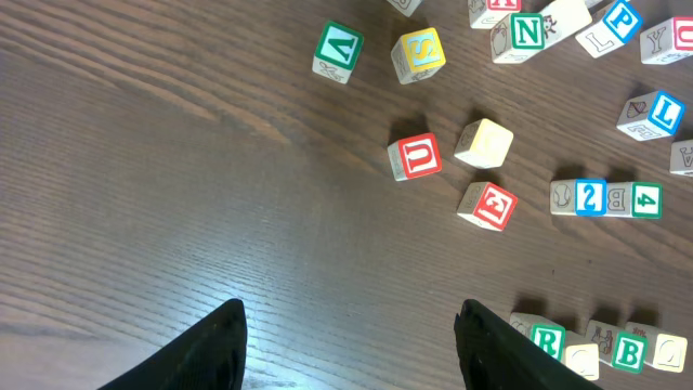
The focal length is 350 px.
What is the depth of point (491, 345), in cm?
7.4
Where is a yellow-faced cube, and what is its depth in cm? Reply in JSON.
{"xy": [484, 142], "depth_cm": 27.5}
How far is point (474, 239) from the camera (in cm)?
30.5
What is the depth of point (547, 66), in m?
0.318
